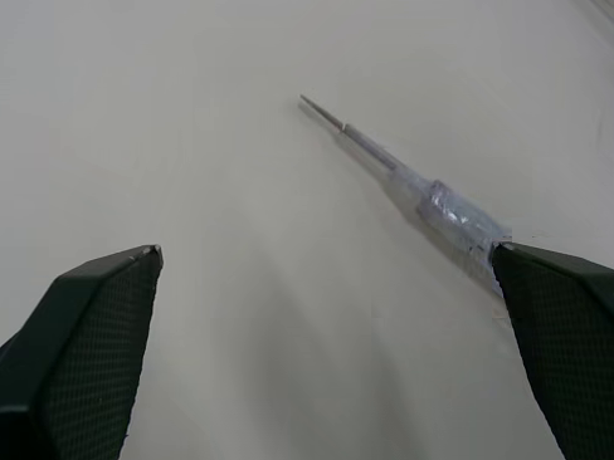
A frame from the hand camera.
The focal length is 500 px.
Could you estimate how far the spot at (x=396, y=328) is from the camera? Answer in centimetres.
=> 14.9 centimetres
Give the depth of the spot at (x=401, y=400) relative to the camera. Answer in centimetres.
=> 14.0 centimetres
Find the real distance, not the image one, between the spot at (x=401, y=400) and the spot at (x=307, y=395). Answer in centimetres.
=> 2.7 centimetres
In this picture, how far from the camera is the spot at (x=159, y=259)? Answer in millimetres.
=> 101 millimetres
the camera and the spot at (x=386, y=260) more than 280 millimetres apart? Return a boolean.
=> False
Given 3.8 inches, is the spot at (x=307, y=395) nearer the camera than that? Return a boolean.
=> False
